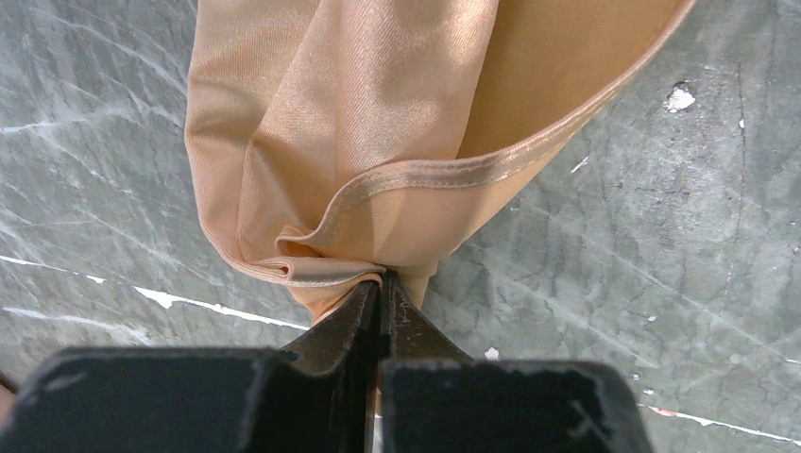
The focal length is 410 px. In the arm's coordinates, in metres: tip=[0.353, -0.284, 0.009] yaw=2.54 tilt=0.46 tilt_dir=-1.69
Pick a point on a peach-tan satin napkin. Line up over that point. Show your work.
Peach-tan satin napkin: at (382, 110)
Where the gripper would land: (390, 261)
Error right in the picture ~ 0.005 m
Error up in the picture ~ 0.063 m
Picture right, in the arm's axes = (cos(yaw), sin(yaw)) = (cos(2.54), sin(2.54)) = (-0.824, 0.566)
Picture up, in the arm's axes = (-sin(yaw), cos(yaw)) = (-0.566, -0.824)
Move = error right * picture right + error up * picture up = 0.005 * (-0.824, 0.566) + 0.063 * (-0.566, -0.824) = (-0.040, -0.049) m
Goal = tip + move = (0.353, -0.284) + (-0.040, -0.049) = (0.313, -0.333) m
Length of the move = sqrt((-0.040)**2 + (-0.049)**2) = 0.063 m
Already lined up (within 0.02 m)? 0.063 >= 0.02, so no
